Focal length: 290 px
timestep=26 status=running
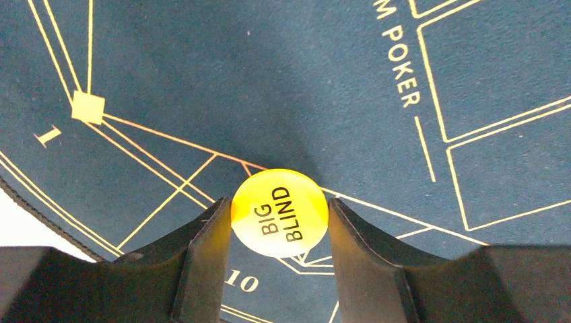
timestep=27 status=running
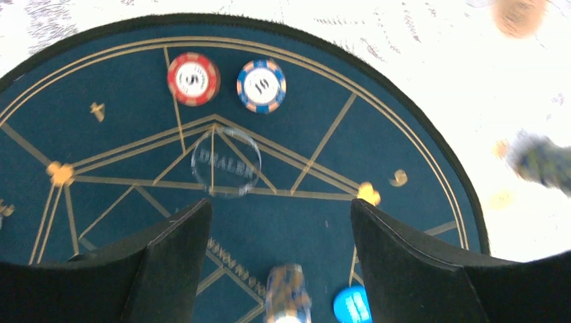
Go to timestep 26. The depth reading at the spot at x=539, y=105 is 13.5 cm.
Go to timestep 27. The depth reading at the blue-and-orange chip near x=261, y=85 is 23.5 cm.
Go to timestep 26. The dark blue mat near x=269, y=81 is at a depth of 13.8 cm.
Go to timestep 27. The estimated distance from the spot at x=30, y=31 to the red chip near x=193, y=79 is 14.9 cm.
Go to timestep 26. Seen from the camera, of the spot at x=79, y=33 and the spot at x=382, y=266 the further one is the spot at x=79, y=33.
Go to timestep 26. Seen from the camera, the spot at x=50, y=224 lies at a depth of 19.0 cm.
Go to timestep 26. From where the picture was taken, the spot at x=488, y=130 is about 14.2 cm away.
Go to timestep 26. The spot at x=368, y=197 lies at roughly 16.5 cm from the camera.
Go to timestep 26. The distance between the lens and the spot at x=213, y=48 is 13.2 cm.
